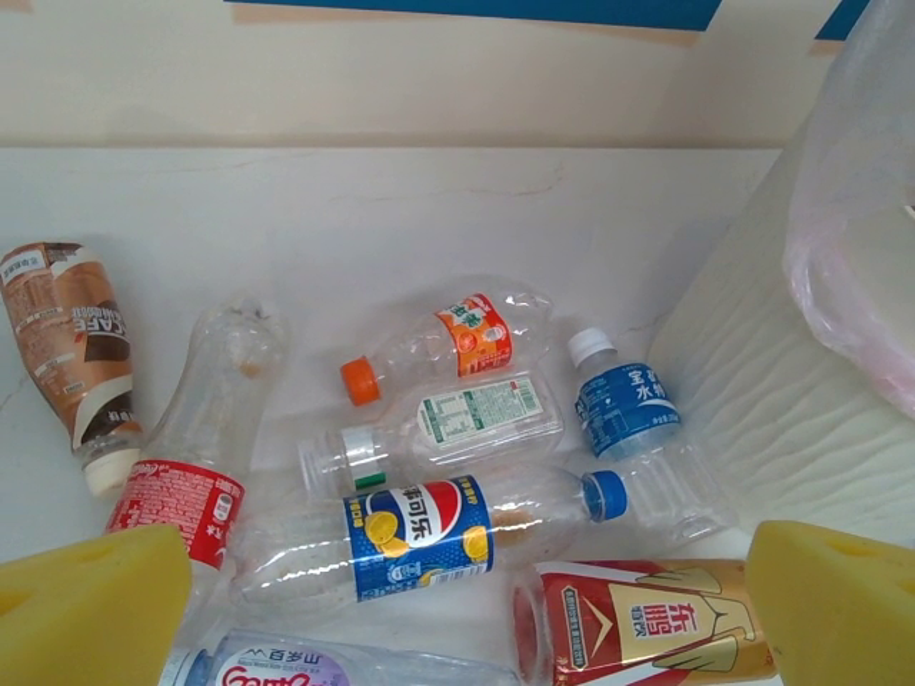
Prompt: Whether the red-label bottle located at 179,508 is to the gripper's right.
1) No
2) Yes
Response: 1)

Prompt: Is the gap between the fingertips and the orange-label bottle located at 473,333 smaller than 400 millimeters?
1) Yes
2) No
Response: 1)

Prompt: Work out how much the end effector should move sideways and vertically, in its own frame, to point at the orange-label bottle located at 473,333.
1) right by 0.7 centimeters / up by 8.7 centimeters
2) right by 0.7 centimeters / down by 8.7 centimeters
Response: 2)

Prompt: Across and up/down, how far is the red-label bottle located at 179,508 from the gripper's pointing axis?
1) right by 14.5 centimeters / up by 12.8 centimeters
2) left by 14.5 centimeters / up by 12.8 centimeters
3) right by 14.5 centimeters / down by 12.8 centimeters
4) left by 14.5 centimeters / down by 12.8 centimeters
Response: 4)

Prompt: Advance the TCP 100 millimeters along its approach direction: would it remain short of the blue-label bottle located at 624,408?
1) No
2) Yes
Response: 2)

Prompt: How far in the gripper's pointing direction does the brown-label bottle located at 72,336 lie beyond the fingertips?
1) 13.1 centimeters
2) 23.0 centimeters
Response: 2)

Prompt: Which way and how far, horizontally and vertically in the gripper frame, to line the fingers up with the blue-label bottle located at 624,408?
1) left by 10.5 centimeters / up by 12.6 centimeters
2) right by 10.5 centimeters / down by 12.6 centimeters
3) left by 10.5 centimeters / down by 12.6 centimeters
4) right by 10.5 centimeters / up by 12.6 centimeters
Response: 2)

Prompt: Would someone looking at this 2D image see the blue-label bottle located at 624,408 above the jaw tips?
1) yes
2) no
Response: 1)

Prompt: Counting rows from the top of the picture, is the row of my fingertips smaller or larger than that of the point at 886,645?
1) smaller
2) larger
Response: 1)

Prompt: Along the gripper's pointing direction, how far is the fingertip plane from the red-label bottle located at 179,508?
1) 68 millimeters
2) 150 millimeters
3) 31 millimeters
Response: 2)

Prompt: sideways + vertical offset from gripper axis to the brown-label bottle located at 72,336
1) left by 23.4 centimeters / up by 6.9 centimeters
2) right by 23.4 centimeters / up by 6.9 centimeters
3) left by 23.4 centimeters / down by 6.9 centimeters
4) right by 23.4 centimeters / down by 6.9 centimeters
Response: 3)

